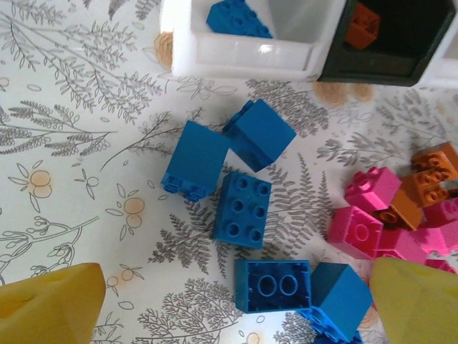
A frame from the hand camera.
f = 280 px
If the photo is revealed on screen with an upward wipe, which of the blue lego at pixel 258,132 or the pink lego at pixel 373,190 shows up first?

the pink lego

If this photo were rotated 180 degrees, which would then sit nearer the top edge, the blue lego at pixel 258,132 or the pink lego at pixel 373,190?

the pink lego

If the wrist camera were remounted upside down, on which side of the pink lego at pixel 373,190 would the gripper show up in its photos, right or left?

right

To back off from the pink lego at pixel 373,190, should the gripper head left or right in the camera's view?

left

